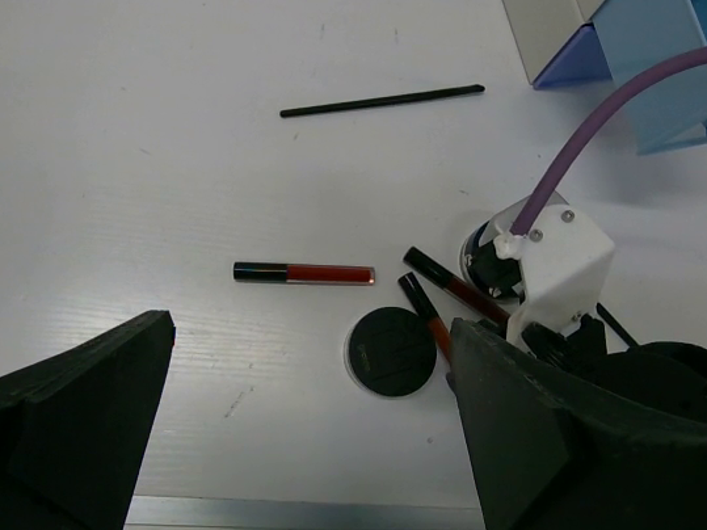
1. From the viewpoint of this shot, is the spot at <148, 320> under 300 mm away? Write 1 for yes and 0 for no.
1
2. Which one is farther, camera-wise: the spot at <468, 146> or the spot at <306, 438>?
the spot at <468, 146>
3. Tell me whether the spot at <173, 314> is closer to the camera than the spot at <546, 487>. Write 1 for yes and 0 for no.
0
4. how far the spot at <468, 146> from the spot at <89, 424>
391 mm
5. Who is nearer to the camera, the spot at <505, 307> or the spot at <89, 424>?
the spot at <89, 424>
